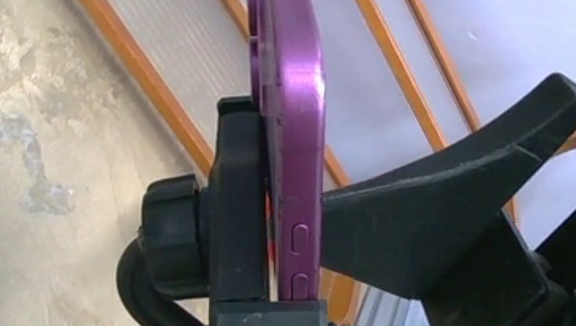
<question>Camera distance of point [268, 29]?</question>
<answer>~122 mm</answer>
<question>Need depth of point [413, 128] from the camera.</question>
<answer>~680 mm</answer>
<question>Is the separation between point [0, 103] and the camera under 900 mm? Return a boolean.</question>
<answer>True</answer>
